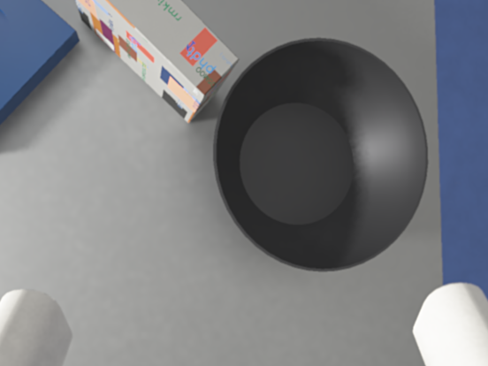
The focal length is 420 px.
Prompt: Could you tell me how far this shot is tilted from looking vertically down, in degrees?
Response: 15 degrees

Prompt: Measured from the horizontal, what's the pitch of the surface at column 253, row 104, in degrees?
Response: 56 degrees

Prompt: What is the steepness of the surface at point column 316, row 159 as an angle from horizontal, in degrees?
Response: 0 degrees

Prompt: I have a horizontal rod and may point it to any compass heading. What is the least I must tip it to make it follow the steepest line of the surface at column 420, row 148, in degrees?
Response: 78 degrees

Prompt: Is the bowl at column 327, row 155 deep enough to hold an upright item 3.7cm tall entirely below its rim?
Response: yes

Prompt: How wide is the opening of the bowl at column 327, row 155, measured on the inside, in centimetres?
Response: 14.9cm

